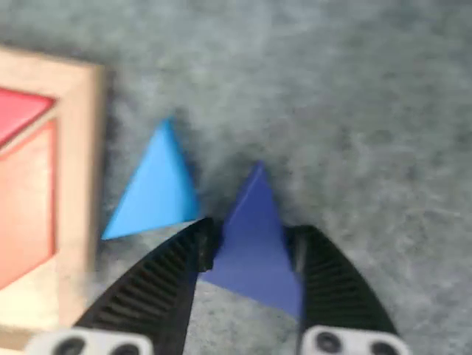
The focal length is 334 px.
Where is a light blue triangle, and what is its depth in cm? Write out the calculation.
Position in the image: (155, 195)
Edges: (132, 177), (199, 211)
Size in pixels = √((199 − 132)² + (211 − 177)²) = 75 px
Physical size ≈ 2.4 cm
Depth = focal length × physical size ÷ size in pixels = 334 × 2.4 ÷ 75 = 10.7 cm
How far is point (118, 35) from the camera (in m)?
0.095
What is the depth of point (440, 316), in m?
0.132
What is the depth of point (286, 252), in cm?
11.4
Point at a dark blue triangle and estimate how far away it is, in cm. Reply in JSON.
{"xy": [254, 255], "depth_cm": 11.4}
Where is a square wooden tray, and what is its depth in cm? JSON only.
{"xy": [83, 148], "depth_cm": 9.8}
